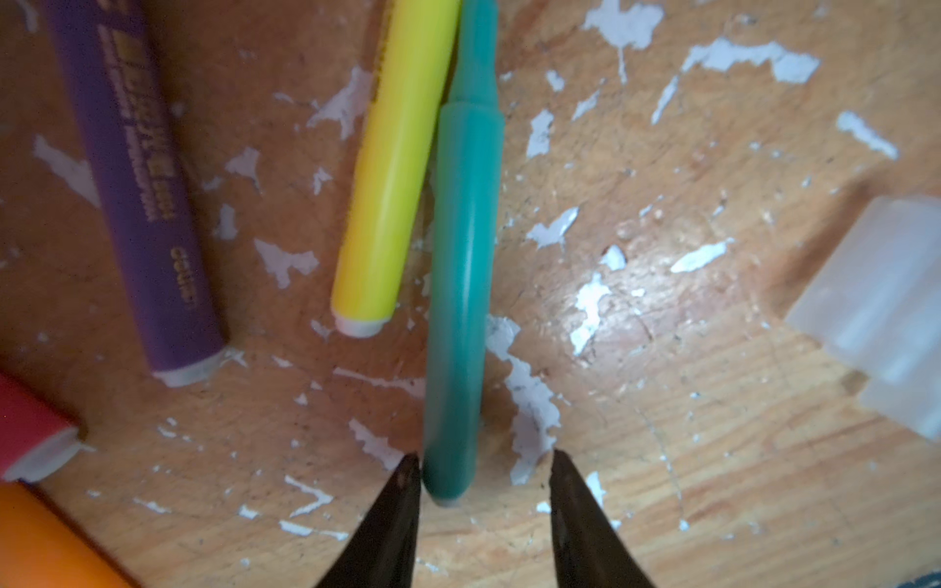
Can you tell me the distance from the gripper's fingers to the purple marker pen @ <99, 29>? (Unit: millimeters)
128 millimeters, roughly.

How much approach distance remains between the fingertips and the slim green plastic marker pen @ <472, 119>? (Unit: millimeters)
I'd say 16 millimeters.

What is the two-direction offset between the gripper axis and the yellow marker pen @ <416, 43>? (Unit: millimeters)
To center the yellow marker pen @ <416, 43> on the tool axis, the gripper moves 12 millimeters to the left and 98 millimeters up.

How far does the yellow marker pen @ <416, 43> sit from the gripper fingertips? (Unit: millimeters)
101 millimeters, roughly.

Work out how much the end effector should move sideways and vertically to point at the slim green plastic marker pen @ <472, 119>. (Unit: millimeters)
Shift 0 millimeters to the left and 85 millimeters up.

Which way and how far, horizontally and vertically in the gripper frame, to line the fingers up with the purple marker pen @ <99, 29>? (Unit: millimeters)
In the gripper's own frame, pointing the fingers straight at the purple marker pen @ <99, 29> calls for a shift of 77 millimeters to the left and 101 millimeters up.

